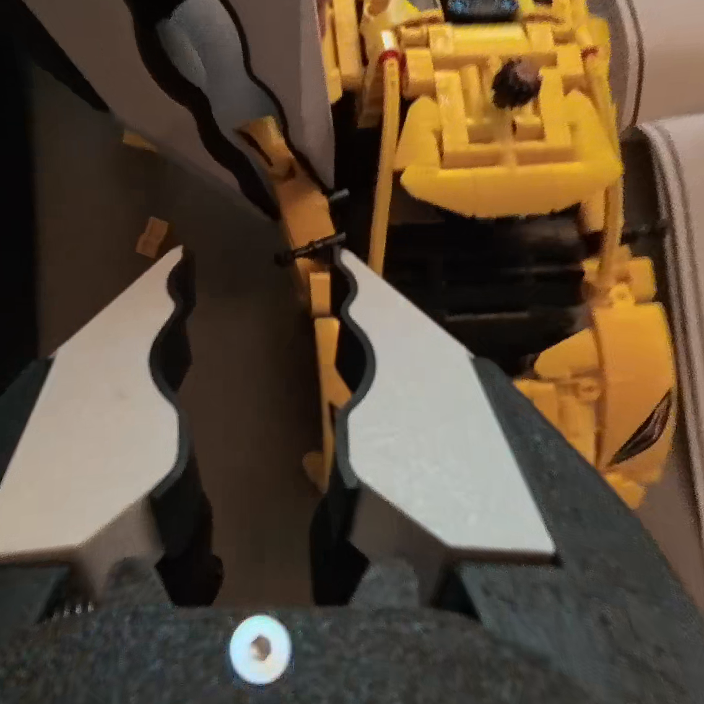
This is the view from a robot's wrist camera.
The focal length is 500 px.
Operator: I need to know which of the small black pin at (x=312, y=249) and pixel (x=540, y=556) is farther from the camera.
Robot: Probably the small black pin at (x=312, y=249).
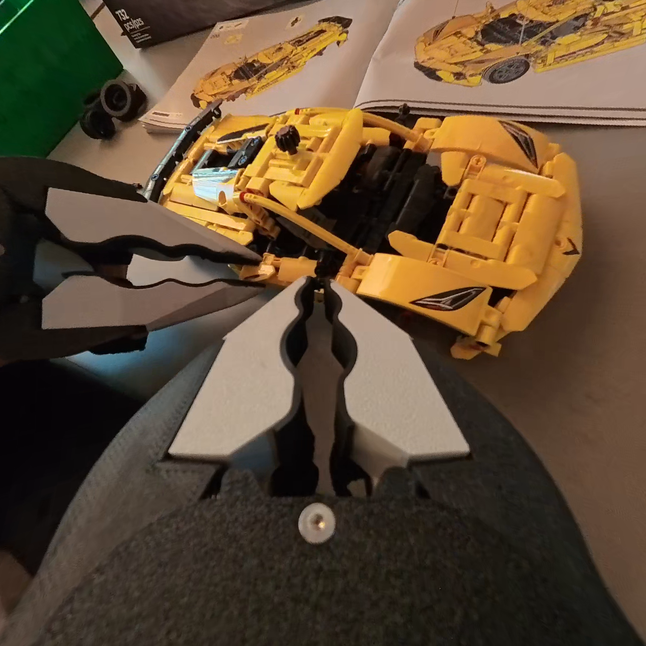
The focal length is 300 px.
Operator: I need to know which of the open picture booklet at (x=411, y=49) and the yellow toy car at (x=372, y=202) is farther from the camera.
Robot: Probably the open picture booklet.
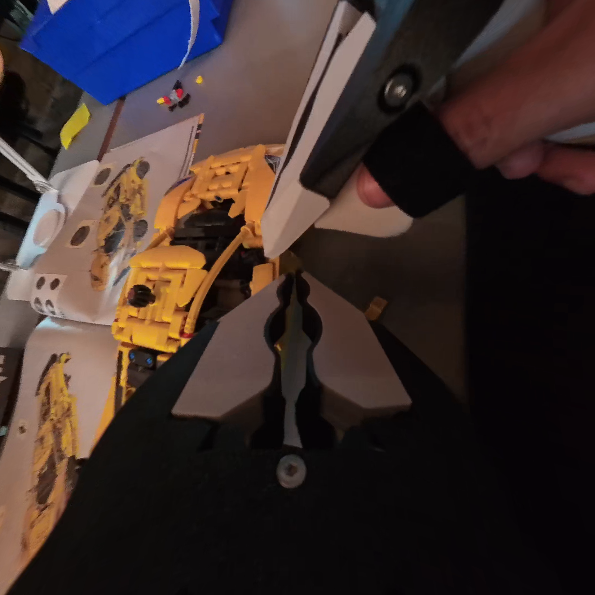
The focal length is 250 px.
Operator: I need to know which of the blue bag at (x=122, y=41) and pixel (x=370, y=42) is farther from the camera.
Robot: Probably the blue bag at (x=122, y=41).
